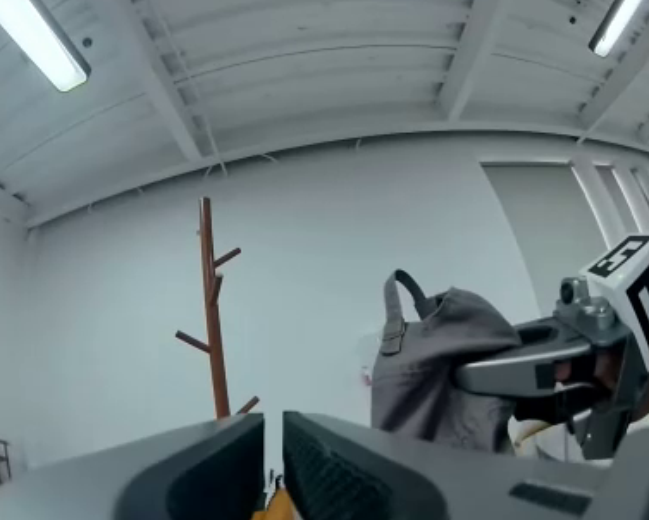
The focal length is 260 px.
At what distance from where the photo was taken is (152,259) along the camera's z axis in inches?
62.97

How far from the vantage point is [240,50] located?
1246 mm

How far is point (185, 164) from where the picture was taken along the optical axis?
1669mm

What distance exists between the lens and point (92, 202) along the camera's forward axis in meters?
1.626

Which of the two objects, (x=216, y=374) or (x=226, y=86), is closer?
(x=216, y=374)

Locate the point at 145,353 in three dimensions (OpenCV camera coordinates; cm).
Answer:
(-115.2, 60.4, 135.6)

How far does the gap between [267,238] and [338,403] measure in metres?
1.109

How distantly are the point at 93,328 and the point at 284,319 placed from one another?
1439 millimetres

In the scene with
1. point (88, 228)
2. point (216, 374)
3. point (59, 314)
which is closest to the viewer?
point (216, 374)

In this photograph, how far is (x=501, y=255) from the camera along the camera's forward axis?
1.718m

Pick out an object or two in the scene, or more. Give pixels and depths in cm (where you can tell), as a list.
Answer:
- coat rack (210, 312): 55.2 cm
- cap (441, 369)

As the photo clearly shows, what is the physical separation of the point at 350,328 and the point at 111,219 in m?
2.062

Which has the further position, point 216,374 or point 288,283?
point 288,283

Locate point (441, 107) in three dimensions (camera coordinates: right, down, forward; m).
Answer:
(0.947, -1.194, 1.909)

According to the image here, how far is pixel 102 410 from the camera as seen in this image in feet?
3.851

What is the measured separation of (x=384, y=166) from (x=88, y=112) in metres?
2.090

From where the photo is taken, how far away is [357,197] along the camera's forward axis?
182.8 centimetres

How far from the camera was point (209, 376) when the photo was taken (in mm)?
1341
